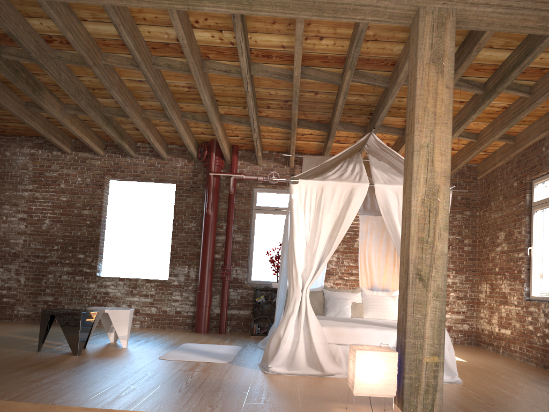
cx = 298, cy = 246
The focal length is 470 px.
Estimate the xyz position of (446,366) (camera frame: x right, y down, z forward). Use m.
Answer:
(1.59, 1.27, 5.04)

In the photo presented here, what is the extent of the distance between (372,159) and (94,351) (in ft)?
13.5

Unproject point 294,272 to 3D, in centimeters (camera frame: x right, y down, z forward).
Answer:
(-4, 27, 513)

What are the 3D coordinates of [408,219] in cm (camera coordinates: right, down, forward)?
(83, -21, 356)

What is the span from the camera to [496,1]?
11.9ft

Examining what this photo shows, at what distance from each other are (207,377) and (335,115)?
3.79 metres

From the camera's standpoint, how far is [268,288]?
831 centimetres

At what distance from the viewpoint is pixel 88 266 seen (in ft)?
28.0

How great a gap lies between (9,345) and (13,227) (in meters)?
3.60

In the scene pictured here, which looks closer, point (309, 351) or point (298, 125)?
point (309, 351)

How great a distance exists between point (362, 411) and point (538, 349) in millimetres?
4020

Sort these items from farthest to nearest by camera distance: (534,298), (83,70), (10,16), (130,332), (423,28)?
(130,332) > (534,298) > (83,70) > (10,16) > (423,28)

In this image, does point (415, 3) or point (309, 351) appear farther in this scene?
point (309, 351)

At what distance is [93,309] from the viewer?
6.05 meters

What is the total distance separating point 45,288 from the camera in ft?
27.9

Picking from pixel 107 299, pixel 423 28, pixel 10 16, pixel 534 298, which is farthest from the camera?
pixel 107 299

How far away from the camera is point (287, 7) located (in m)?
3.74

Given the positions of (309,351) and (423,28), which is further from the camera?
(309,351)

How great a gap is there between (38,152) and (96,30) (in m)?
4.42

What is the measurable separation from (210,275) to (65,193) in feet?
10.2

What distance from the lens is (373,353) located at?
3.42 meters

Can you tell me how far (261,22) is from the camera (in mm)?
4815

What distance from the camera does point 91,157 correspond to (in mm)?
8700
